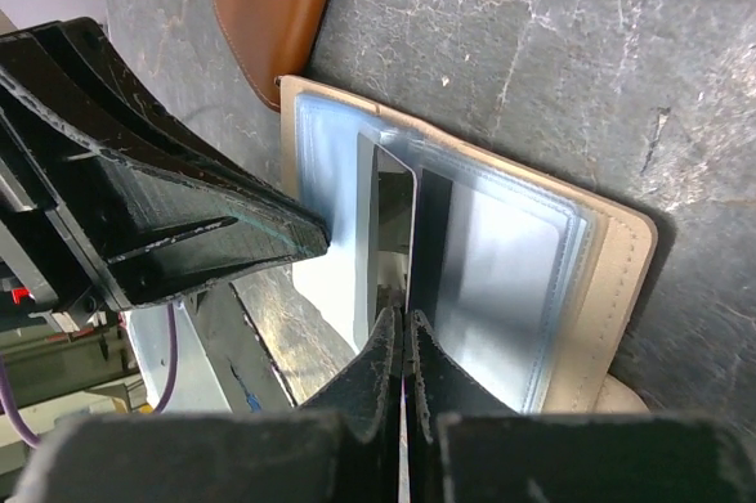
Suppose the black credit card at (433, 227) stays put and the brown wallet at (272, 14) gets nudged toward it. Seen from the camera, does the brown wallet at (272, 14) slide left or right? right
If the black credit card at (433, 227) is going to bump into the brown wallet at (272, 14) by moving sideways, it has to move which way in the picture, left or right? left
